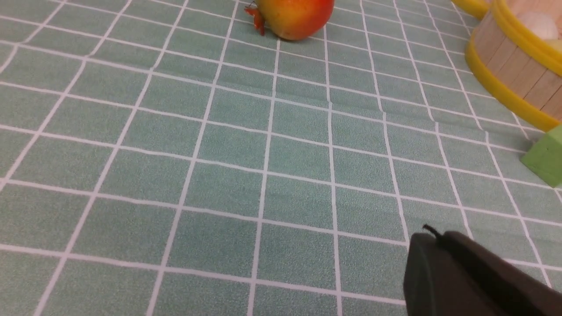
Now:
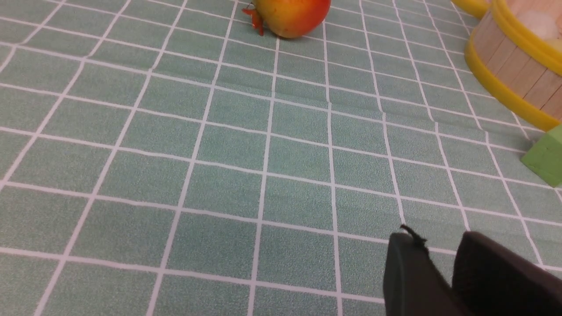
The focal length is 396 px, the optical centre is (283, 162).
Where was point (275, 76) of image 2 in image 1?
[276, 76]
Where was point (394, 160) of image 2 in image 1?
[394, 160]
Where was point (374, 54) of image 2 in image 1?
[375, 54]
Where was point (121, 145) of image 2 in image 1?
[122, 143]
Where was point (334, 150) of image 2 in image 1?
[335, 149]
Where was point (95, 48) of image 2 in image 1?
[97, 47]
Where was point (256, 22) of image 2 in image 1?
[258, 22]
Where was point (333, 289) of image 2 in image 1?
[333, 287]
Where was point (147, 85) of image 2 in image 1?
[148, 84]
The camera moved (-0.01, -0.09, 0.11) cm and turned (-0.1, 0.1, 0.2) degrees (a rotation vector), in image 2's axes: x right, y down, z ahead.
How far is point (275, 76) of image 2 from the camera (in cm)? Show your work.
In image 1: (276, 76)
Lens distortion: small
Without the rotation = (276, 76) rotated by (0.1, -0.1, -0.2) degrees = (275, 75)
Shift in y = 75 - 76 = -1 px, too small to triangulate
Estimated depth ~ 35.0 cm
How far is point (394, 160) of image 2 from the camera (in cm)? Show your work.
In image 1: (394, 160)
Lens distortion: small
Without the rotation = (394, 160) rotated by (0.1, -0.1, -0.2) degrees = (393, 159)
Shift in x = 393 - 394 = -1 px, too small to triangulate
Estimated depth ~ 31.1 cm
